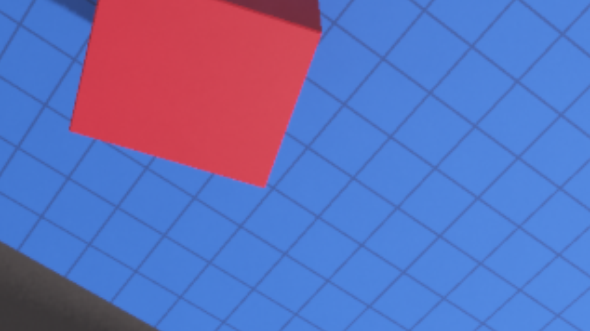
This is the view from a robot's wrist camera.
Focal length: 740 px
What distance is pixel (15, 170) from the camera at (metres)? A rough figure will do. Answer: It's 0.34 metres away.
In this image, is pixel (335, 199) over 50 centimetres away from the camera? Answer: No
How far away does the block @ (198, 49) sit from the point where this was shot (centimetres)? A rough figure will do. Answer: It's roughly 22 centimetres from the lens.
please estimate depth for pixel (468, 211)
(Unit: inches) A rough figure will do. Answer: About 14 inches from the camera.
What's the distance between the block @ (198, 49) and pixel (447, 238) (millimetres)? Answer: The distance is about 183 millimetres.
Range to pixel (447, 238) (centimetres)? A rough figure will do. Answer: The camera is 36 centimetres from pixel (447, 238).
